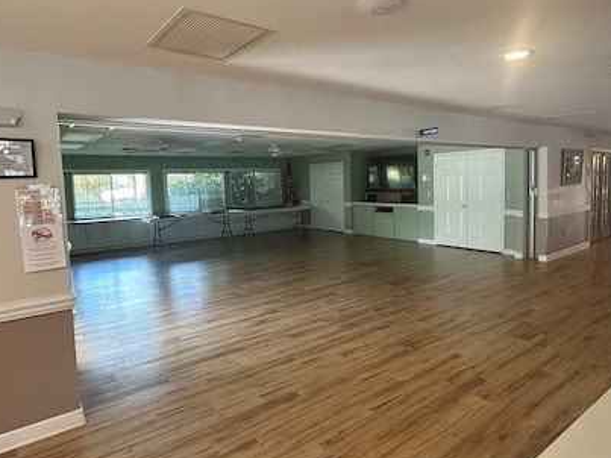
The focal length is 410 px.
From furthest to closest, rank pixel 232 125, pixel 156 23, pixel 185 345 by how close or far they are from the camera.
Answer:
pixel 185 345 > pixel 232 125 > pixel 156 23

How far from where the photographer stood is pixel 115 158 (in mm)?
10027

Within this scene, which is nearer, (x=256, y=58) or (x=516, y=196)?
(x=256, y=58)

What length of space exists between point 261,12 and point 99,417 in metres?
2.76

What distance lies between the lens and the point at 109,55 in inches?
99.3

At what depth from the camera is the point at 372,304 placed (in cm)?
510

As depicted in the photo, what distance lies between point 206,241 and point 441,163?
6054 mm

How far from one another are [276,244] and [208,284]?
3.60 m

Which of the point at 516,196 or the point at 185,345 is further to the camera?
the point at 516,196

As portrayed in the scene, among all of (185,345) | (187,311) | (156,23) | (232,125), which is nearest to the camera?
(156,23)

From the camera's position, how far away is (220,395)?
309cm

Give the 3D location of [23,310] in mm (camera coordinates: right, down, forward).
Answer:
(-1718, 488, 2559)

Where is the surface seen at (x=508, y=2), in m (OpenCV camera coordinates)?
(0.94, -1.05, 1.80)

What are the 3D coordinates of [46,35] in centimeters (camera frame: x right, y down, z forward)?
(-139, -105, 219)

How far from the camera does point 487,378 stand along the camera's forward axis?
3.15 metres

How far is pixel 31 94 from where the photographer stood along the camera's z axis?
8.12 feet

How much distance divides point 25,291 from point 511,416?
317cm

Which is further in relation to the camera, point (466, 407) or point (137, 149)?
point (137, 149)

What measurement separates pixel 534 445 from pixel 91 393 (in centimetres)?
304

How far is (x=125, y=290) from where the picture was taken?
6104 mm

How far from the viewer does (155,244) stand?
10169mm

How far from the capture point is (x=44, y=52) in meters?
2.46

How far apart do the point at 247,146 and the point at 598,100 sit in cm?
621
